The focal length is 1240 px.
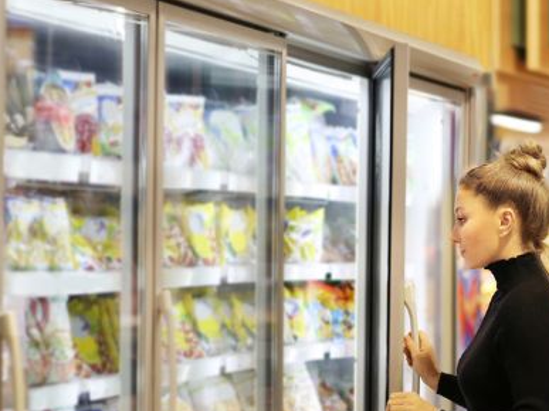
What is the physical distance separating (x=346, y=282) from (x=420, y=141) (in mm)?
712

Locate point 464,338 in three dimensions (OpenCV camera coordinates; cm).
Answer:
(74, 51, 477)

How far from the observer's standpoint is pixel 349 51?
11.9 feet

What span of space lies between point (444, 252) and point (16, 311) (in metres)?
2.00

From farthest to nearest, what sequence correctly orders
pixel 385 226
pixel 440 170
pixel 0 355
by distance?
pixel 440 170, pixel 385 226, pixel 0 355

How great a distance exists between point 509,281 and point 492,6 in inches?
111

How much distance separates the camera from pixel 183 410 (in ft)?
10.9

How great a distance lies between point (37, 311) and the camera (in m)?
2.84

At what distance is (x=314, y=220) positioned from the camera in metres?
3.88

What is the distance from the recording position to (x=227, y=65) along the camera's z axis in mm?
3327

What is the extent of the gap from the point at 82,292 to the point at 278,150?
76cm

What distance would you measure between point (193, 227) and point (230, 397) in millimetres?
522

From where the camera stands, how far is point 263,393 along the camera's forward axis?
342 cm

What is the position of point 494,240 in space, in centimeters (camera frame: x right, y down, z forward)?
(52, 8, 294)

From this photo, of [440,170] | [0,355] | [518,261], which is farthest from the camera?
[440,170]

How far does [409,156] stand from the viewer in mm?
4364

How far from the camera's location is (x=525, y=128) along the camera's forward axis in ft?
26.6

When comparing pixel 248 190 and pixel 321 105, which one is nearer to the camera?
pixel 248 190

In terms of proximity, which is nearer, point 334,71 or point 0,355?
point 0,355

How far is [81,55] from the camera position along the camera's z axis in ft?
9.62

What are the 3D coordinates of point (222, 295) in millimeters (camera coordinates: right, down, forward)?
(-146, 251, 3445)

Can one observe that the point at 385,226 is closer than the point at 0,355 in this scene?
No

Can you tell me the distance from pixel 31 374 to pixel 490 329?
1.05m
